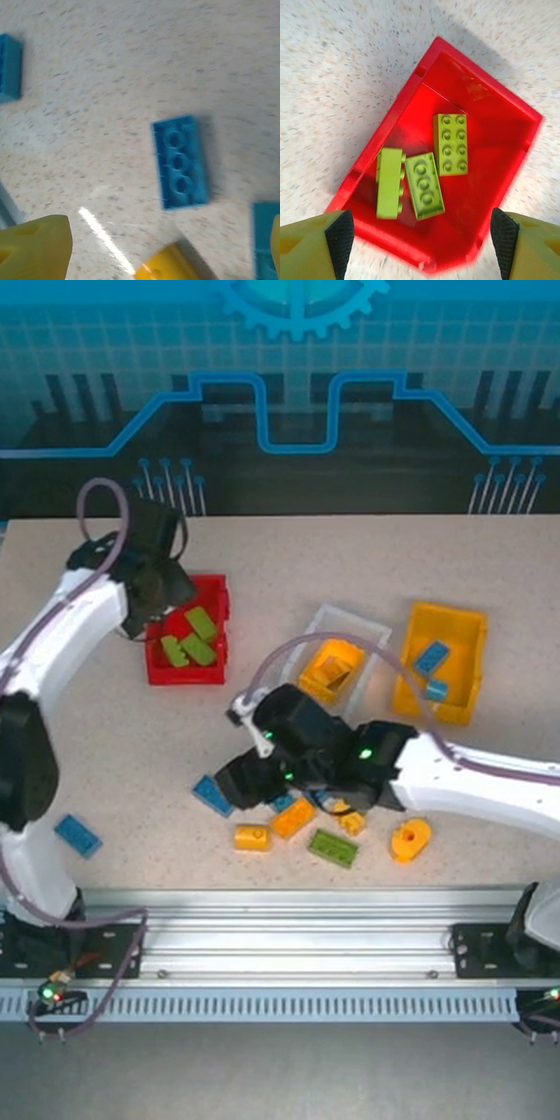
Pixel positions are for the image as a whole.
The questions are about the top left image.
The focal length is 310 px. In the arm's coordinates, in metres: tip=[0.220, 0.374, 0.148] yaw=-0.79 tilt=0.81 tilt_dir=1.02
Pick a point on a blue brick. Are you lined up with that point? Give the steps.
Blue brick: at (180, 160)
Going straight down, the gripper lands at: (218, 223)
Offset right in the picture ≈ -0.021 m
Offset up in the picture ≈ 0.042 m
Picture right, in the arm's axes = (cos(yaw), sin(yaw)) = (cos(-0.79), sin(-0.79)) = (0.704, -0.710)
Picture up, in the arm's axes = (-sin(yaw), cos(yaw)) = (0.710, 0.704)
Move = offset right * picture right + offset up * picture up = -0.021 * (0.704, -0.710) + 0.042 * (0.710, 0.704) = (0.015, 0.044) m
New position = tip + move = (0.220, 0.374) + (0.015, 0.044) = (0.235, 0.418) m
Length of the move = sqrt(0.015^2 + 0.044^2) = 0.046 m
Lined up (within 0.02 m)? 0.046 >= 0.02, so no
